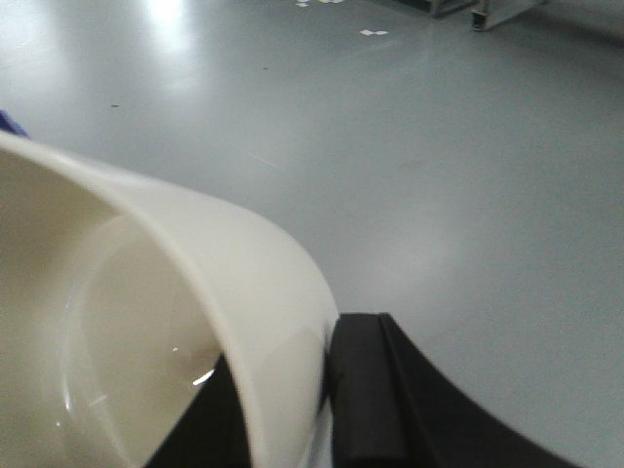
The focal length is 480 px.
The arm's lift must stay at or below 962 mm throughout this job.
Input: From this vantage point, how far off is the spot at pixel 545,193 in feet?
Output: 5.3
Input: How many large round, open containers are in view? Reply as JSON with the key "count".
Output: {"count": 1}
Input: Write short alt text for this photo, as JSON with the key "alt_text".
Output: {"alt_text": "A cream-white rounded container with a black gripper at its rim, above a shiny grey floor."}
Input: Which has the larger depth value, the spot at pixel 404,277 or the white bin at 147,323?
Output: spot at pixel 404,277
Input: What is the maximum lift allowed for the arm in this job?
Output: The arm's lift may be at most 962 mm.
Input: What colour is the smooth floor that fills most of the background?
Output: The floor is grey.
